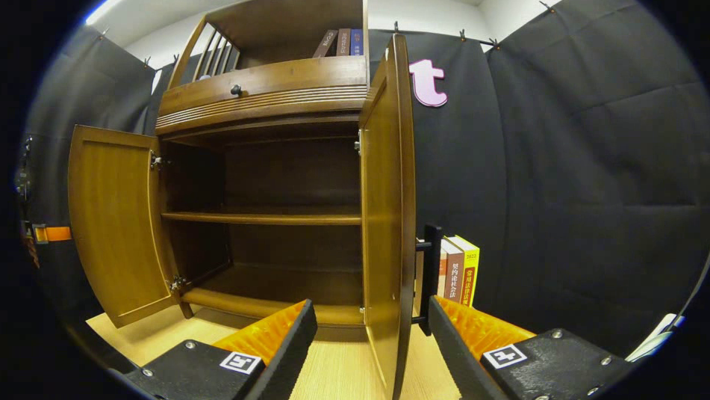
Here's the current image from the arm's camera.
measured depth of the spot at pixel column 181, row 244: 63 cm
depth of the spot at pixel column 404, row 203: 18 cm
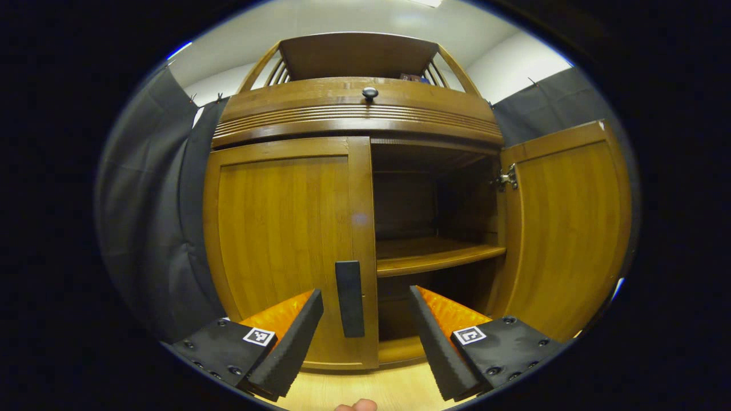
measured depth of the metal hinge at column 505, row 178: 26 cm
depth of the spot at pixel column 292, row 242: 24 cm
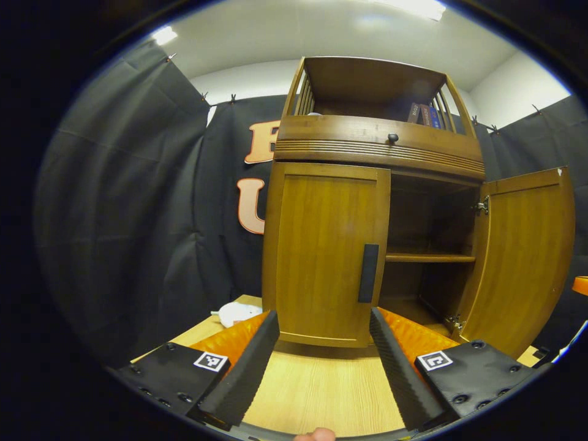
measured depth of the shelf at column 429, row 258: 37 cm
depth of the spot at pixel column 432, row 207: 66 cm
